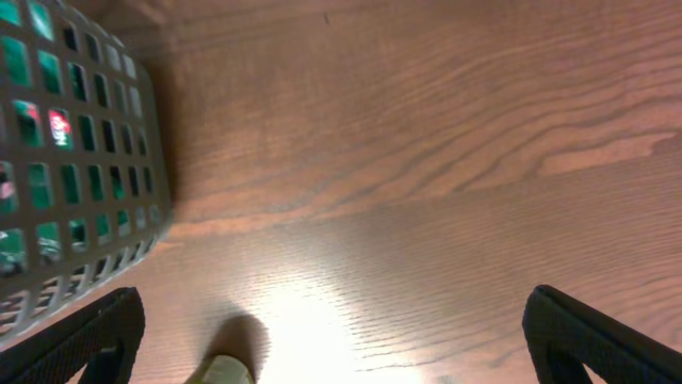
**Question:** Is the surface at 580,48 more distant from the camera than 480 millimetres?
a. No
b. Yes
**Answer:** a

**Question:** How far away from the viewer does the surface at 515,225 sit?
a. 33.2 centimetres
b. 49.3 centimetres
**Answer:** a

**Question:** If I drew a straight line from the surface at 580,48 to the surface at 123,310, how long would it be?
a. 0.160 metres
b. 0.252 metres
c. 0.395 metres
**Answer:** c

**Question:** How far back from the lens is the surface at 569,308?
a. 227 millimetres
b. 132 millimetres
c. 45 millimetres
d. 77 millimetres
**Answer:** d

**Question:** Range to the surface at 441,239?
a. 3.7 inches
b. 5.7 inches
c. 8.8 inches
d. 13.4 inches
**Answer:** d

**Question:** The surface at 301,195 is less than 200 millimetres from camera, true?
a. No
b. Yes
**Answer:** a

